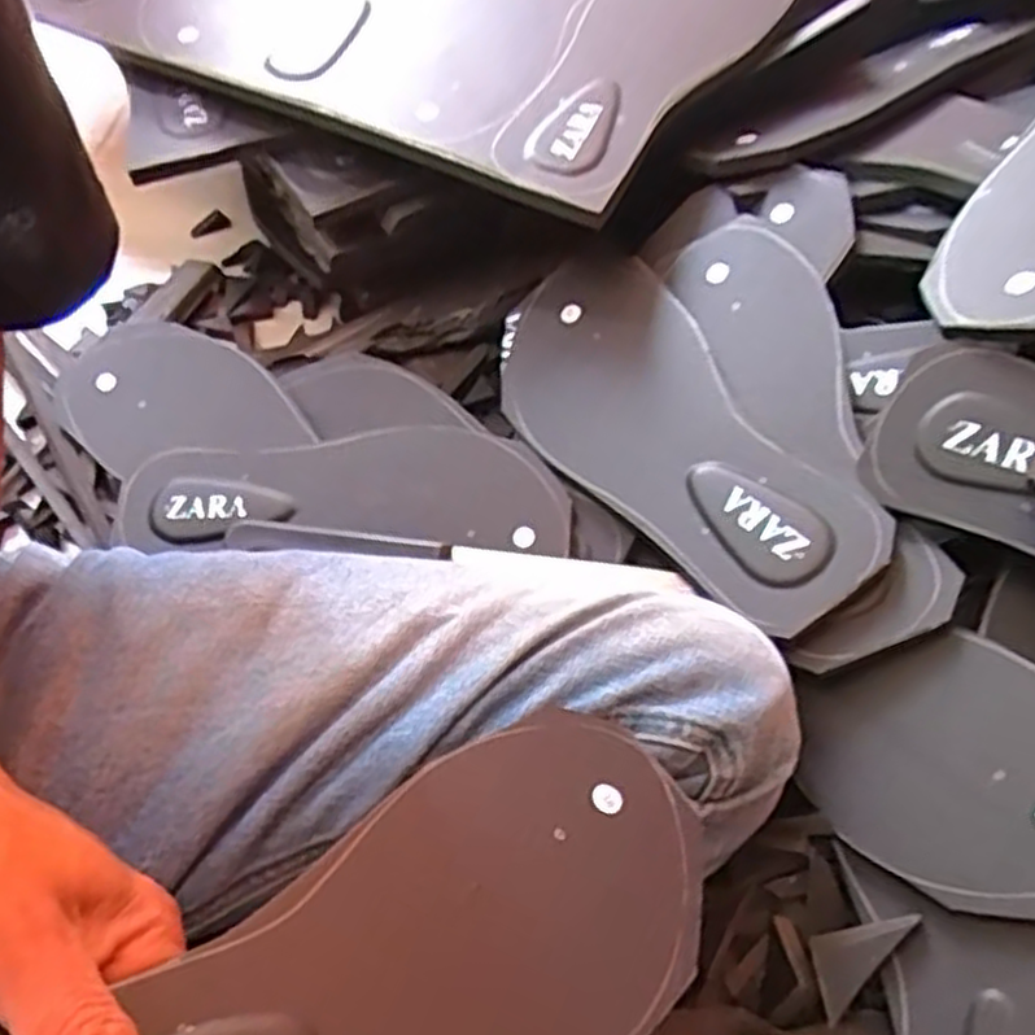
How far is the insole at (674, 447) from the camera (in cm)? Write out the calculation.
Opposite edges: (524, 300), (859, 590)
Real span ≈ 22.4 cm
Apparent span = √((859 − 524)² + (590 − 300)²) = 443 px
Focal length ≈ 940 px
Distance from the camera = focal length × real span / apparent span = 940 × 22.4 / 443 = 47.5 cm
